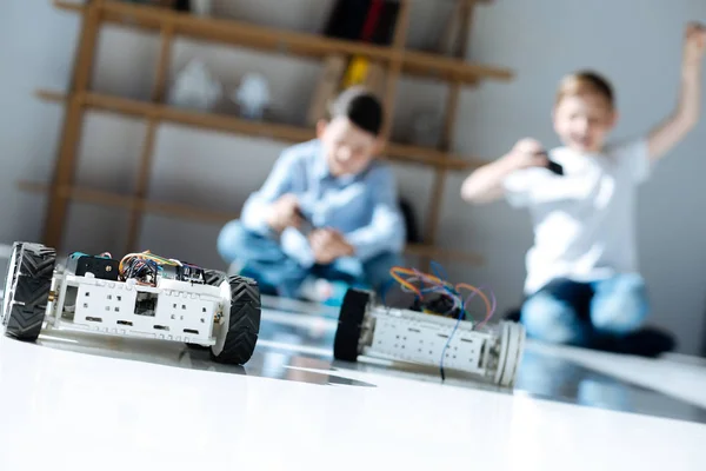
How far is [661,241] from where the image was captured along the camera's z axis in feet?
14.2

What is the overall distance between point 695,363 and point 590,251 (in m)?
0.74

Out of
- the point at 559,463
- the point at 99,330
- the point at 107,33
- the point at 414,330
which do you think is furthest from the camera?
the point at 107,33

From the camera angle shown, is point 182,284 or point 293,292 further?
point 293,292

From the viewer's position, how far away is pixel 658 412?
160 cm

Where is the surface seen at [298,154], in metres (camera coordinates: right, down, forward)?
(-0.20, -0.29, 3.35)

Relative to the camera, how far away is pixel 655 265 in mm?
4332

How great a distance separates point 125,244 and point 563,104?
203cm

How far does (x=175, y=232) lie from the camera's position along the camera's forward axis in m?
4.23

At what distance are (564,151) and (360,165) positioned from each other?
0.74 m

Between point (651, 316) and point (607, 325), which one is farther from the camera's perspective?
point (651, 316)

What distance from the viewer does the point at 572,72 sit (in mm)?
4352

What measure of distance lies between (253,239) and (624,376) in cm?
145

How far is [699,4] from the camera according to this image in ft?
14.5

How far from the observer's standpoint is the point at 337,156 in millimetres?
3244

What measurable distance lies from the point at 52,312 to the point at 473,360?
0.70 m

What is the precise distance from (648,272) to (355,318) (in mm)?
3045

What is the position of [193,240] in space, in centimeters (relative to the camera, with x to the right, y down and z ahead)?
(-73, 2, 423)

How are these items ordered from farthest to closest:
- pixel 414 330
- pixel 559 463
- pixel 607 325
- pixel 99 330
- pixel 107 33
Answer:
pixel 107 33, pixel 607 325, pixel 414 330, pixel 99 330, pixel 559 463

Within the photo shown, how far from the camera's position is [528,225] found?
14.3 ft

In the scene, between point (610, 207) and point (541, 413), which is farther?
point (610, 207)

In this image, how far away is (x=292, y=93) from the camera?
167 inches

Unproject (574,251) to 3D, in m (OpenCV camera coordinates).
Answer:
(0.79, 0.06, 3.29)
